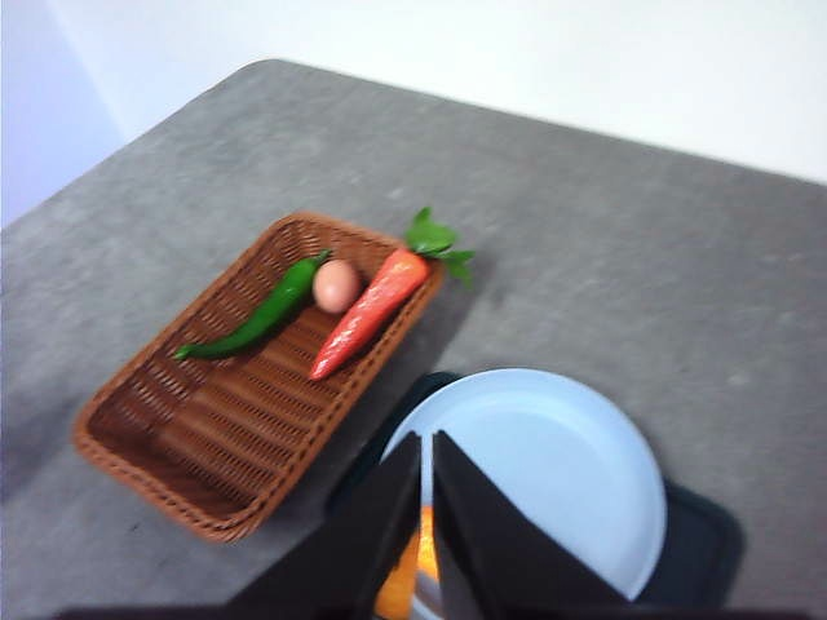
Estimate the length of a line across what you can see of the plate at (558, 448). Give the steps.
Actual span: about 18.7 cm
Edges: (438, 391), (665, 526)
Span in pixels = sqrt((665 - 438)^2 + (526 - 391)^2) = 264 px
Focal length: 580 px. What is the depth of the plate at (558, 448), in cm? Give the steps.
Distance from the camera = focal length * actual span / span in pixels = 580 * 18.7 / 264 = 41.1 cm
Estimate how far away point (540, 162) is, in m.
0.710
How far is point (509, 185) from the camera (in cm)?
68.7
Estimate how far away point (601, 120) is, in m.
0.718
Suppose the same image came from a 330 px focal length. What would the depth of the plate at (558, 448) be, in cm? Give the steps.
Distance from the camera = focal length * actual span / span in pixels = 330 * 18.7 / 264 = 23.4 cm
